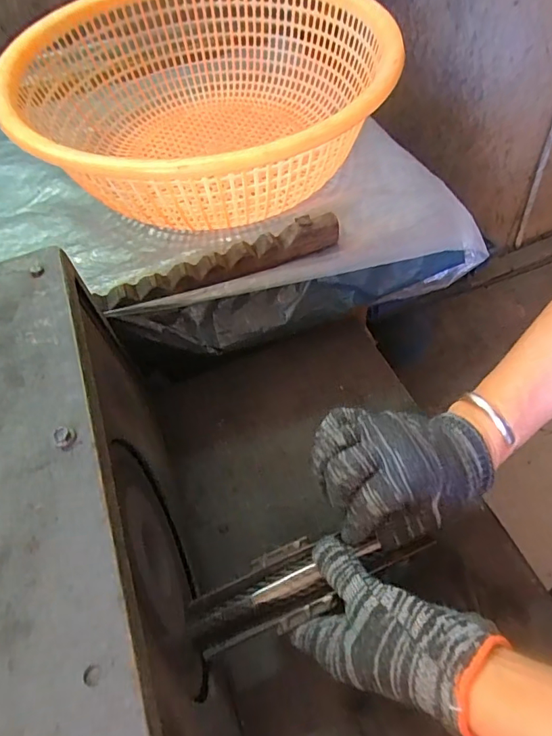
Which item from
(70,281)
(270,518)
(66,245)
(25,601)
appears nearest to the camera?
(25,601)

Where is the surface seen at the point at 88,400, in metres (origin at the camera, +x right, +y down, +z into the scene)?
(-0.110, 0.019, 0.278)

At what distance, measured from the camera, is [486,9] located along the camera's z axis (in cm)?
91.3

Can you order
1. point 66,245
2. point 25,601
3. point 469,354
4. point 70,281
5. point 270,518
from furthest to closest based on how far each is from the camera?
point 469,354
point 66,245
point 270,518
point 70,281
point 25,601

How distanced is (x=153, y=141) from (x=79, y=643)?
56.7cm

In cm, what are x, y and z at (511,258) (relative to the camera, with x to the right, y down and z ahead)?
(79.0, -36.7, 153.2)

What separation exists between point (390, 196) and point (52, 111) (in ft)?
1.312

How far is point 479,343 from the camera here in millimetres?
1424

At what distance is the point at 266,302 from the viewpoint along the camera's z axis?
1.547ft

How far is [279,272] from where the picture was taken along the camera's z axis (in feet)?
1.476

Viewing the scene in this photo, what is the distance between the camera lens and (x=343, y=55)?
1.793ft

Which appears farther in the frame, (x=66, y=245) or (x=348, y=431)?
(x=66, y=245)

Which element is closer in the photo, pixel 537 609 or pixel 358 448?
pixel 358 448

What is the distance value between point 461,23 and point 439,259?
0.763 meters

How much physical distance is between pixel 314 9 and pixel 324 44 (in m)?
0.039

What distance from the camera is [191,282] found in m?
0.440

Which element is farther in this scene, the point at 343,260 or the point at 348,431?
the point at 343,260

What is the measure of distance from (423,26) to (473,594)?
101.9cm

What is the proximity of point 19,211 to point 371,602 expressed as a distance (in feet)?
1.766

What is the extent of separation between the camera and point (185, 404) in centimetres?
53.0

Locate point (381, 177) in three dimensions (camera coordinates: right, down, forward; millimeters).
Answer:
(123, -221, 530)

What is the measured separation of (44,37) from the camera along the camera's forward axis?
511mm

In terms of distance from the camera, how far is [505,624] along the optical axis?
0.366m
